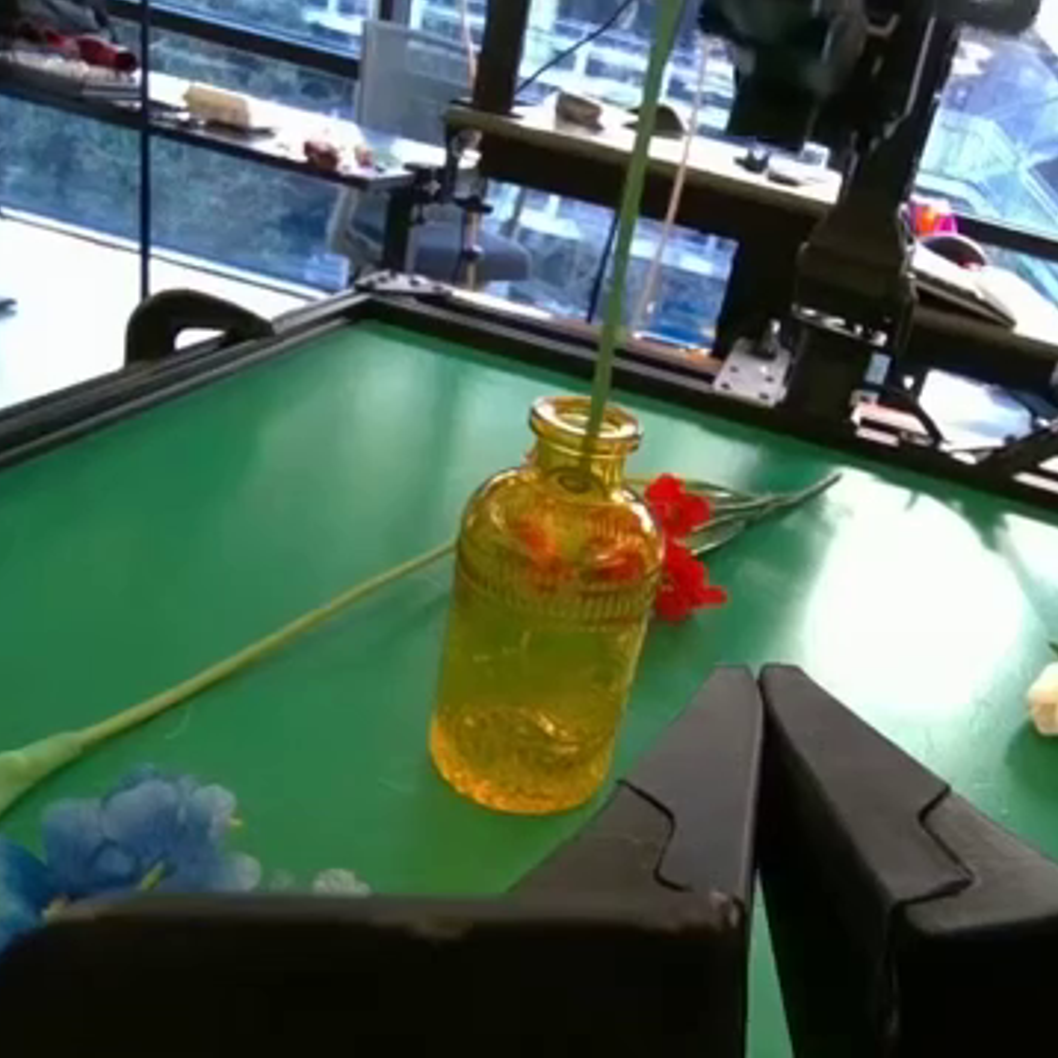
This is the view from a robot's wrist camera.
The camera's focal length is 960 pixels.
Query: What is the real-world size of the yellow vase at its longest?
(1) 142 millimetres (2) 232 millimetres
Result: 1
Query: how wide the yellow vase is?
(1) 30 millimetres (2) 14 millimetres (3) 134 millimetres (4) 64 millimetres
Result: 4
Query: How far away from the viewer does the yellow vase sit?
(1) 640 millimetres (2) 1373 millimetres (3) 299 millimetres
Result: 3
